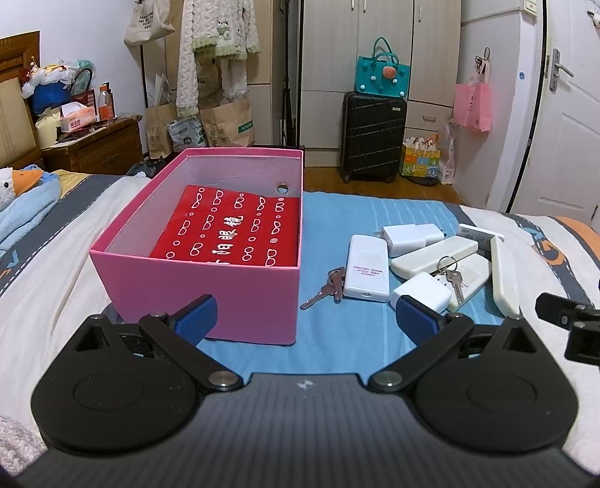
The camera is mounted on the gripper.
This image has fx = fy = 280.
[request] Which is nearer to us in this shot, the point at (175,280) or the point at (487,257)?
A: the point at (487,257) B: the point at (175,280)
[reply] B
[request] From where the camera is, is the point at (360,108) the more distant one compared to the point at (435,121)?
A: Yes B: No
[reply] B
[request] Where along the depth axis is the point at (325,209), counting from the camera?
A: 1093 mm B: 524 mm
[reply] B
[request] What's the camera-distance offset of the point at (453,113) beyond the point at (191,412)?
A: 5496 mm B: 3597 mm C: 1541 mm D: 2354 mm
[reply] C
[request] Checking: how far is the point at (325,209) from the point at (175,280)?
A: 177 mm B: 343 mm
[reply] B
